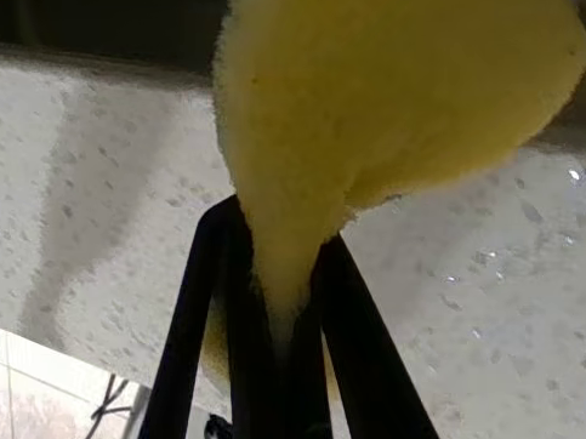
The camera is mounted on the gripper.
The sponge at (382,50) sits 10.7 cm from the camera.
By my estimate, the spot at (396,256) is 20.1 cm from the camera.
The depth at the spot at (544,163) is 18.0 cm.
